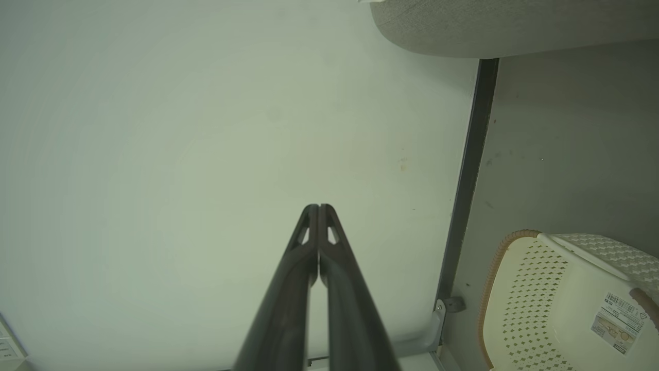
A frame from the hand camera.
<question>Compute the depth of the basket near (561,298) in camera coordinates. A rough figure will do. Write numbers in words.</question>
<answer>four hundred fifty-nine millimetres</answer>
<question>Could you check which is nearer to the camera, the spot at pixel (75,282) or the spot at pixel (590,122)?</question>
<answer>the spot at pixel (590,122)</answer>
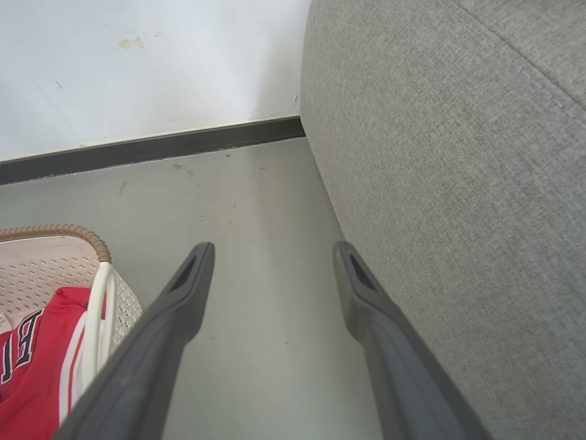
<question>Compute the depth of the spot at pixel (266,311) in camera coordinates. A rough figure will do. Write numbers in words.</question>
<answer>four hundred eleven millimetres</answer>
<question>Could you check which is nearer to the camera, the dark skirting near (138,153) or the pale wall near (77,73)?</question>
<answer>the pale wall</answer>
